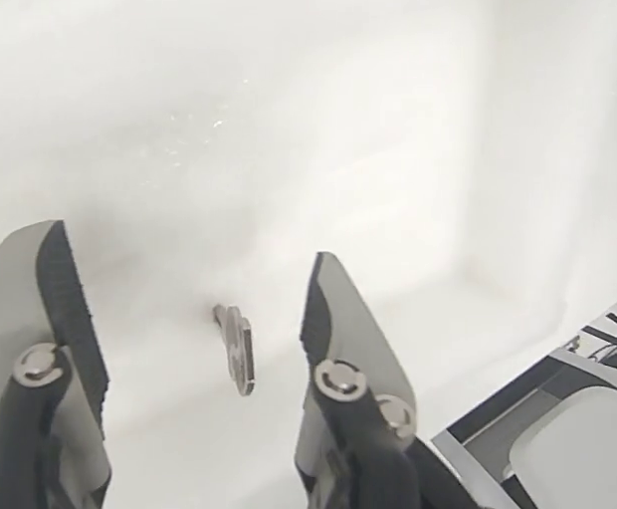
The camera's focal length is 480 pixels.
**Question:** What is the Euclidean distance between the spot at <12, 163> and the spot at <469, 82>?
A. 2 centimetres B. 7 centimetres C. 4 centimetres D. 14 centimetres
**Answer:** D.

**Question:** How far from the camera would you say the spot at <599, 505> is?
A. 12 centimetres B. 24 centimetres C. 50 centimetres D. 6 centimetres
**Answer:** C.

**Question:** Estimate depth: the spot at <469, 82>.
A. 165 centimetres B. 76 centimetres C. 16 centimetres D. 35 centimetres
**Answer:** C.

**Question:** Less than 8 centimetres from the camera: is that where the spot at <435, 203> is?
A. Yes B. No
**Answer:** B.

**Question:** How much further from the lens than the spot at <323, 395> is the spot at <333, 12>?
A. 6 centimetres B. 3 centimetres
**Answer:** B.

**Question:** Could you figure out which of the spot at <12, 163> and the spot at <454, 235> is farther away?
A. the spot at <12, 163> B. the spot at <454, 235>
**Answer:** B.

